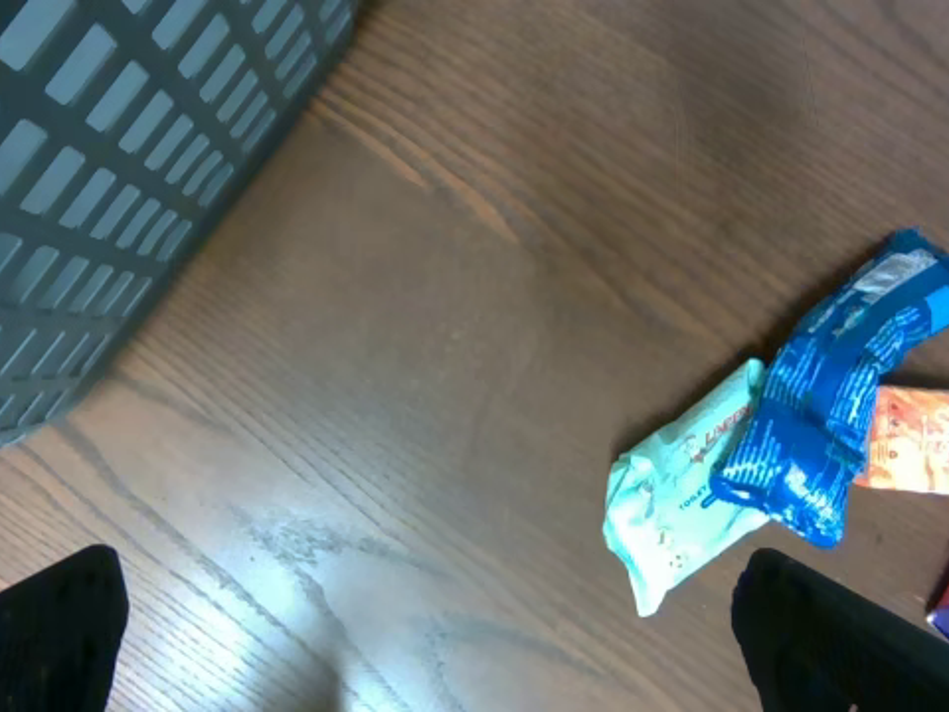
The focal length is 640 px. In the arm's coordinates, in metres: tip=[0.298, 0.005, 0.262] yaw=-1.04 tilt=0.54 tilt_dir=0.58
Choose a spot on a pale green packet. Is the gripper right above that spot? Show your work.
Pale green packet: pixel (669, 527)
Going straight down, the gripper lands at: (436, 458)
Gap right in the picture ≈ 0.118 m
Gap up in the picture ≈ -0.031 m
Picture right, in the arm's axes = (cos(yaw), sin(yaw)) = (cos(-1.04), sin(-1.04)) = (0.506, -0.862)
Picture up, in the arm's axes = (-sin(yaw), cos(yaw)) = (0.862, 0.506)
Move = gap right × picture right + gap up × picture up = 0.118 × (0.506, -0.862) + (-0.031) × (0.862, 0.506) = (0.033, -0.117) m
New position = tip + move = (0.298, 0.005) + (0.033, -0.117) = (0.331, -0.112) m
Distance to move = √(0.033² + (-0.117)²) = 0.122 m
Lined up (within 0.02 m)? 0.122 ≥ 0.02, so no
